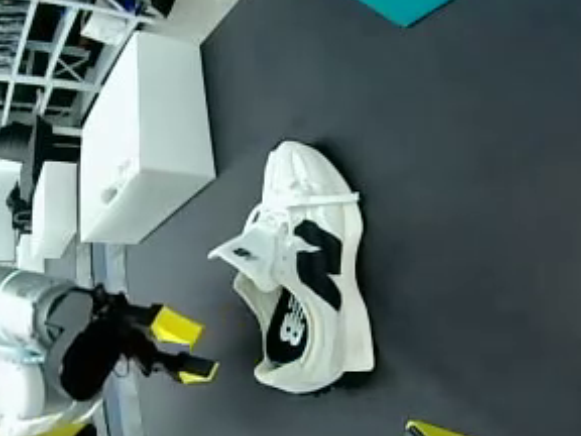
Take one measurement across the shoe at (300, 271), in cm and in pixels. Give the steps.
Physical size: about 24.2 cm
Edge pixels: (264, 180), (342, 375)
Size in the image = sqrt((342 - 264)^2 + (375 - 180)^2) = 210 px
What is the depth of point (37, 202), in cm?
172.9
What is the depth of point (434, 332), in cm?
38.1
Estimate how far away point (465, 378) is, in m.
0.352
